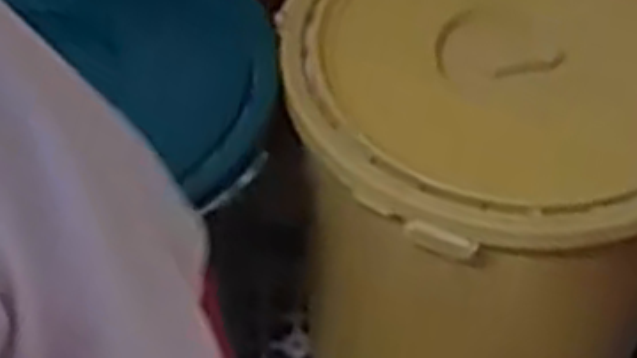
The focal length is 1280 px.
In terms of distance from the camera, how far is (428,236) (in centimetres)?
110.1

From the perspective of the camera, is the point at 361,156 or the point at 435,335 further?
the point at 435,335

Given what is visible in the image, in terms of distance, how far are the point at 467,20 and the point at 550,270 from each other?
257 mm

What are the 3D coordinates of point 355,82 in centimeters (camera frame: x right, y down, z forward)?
(3.7, -9.6, 127.5)

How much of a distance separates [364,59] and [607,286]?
328mm

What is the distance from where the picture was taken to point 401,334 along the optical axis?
1384mm

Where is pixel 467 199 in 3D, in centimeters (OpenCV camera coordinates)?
(12.7, 1.7, 108.6)

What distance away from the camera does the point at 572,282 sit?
1231 mm

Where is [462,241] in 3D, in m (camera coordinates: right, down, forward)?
(0.123, 0.054, 1.090)

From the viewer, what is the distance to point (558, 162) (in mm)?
1136

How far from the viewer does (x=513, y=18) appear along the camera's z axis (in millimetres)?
1244

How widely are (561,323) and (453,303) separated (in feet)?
0.384

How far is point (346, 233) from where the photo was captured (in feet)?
4.359

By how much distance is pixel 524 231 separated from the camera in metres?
1.078

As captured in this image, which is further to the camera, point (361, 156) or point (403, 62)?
point (403, 62)

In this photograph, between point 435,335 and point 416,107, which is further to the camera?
point 435,335

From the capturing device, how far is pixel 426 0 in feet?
4.155

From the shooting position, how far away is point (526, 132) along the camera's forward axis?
3.755 feet

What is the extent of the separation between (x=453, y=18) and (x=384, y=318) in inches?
13.45

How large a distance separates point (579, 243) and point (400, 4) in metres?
0.331

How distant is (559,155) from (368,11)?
0.926ft
